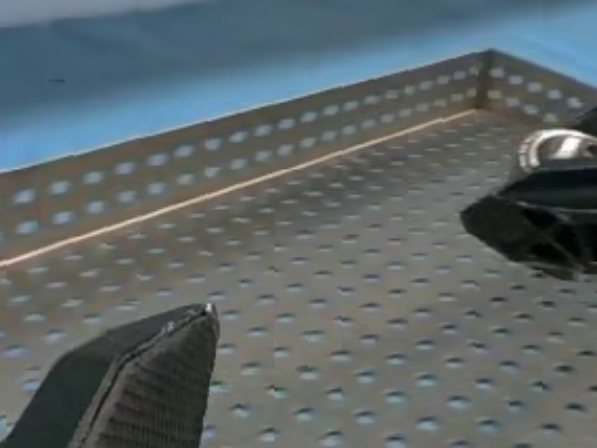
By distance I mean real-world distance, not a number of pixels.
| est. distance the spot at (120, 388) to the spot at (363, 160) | 38.2 centimetres |
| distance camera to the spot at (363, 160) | 45.4 centimetres |
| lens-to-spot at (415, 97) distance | 48.8 centimetres |
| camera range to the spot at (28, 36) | 58.2 centimetres |
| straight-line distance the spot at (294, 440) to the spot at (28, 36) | 41.2 centimetres |
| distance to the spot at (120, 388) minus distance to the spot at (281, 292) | -26.1 centimetres |
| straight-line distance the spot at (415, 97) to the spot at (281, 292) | 19.5 centimetres |
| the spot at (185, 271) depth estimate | 35.2 centimetres |
